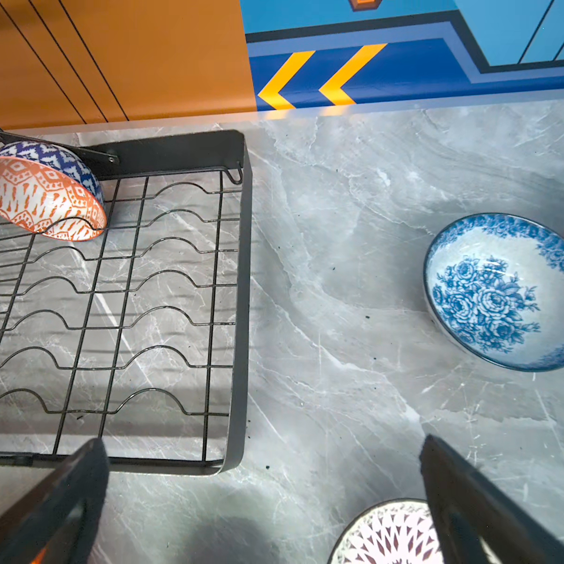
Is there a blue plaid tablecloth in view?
no
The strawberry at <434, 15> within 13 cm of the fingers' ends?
can't see any strawberry
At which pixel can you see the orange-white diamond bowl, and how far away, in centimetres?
<38, 195>, 33.8 cm
